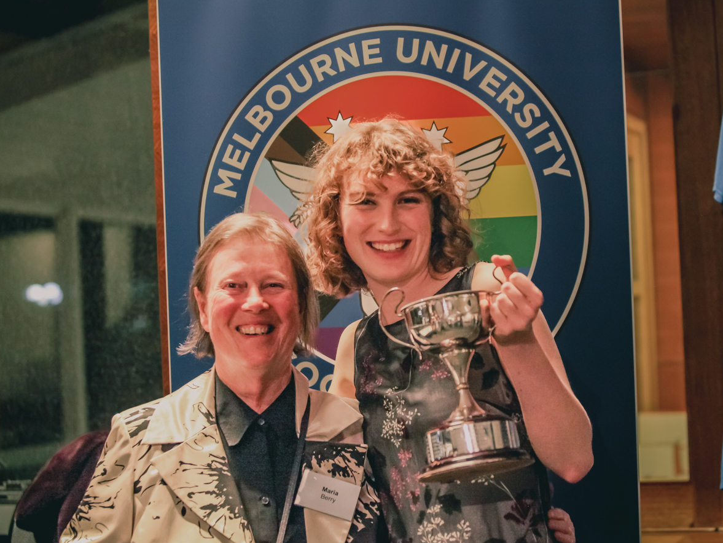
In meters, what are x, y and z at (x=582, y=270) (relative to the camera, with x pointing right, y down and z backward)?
(0.62, 0.00, -2.20)

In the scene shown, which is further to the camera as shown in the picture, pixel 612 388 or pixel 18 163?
pixel 18 163

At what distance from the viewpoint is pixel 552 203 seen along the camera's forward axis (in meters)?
2.21

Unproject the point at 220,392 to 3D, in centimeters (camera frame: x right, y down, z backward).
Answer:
(-36, 31, -199)

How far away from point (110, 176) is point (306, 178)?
5.18ft

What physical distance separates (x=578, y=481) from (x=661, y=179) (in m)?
1.46

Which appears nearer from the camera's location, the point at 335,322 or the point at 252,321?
the point at 252,321

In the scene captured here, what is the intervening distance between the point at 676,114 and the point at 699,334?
2.85 ft

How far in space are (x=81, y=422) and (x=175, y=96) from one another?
5.93ft

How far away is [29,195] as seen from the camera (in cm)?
360

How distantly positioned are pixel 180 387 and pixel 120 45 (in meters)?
1.87

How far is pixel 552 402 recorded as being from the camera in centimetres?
196

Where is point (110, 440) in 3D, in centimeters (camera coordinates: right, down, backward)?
(-62, 41, -194)

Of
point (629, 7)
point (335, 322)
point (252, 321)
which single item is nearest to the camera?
point (252, 321)

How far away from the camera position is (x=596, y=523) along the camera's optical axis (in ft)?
7.08

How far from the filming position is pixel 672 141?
306 centimetres

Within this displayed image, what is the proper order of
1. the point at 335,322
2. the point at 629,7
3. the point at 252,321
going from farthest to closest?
the point at 629,7 > the point at 335,322 > the point at 252,321

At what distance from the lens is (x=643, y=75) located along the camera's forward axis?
3.13 meters

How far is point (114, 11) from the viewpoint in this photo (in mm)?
3527

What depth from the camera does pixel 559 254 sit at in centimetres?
221

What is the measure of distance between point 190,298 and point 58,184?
177cm

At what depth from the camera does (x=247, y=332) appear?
76.4 inches

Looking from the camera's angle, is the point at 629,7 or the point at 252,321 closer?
the point at 252,321
